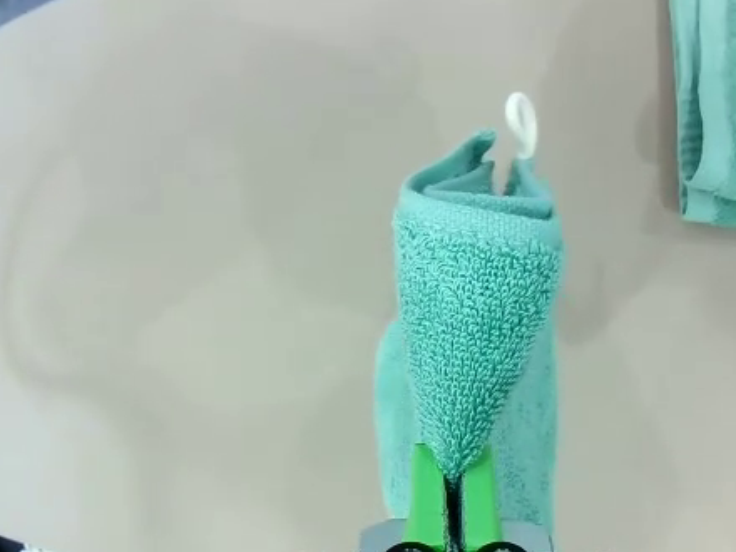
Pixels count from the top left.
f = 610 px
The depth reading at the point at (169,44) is 18 inches.
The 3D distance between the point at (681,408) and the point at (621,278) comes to 4 inches.
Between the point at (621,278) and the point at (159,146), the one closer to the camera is the point at (621,278).
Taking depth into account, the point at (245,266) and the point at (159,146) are 5 inches apart.
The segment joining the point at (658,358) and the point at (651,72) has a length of 8 inches.
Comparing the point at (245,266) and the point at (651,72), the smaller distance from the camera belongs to the point at (651,72).
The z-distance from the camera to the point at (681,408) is 15 inches.
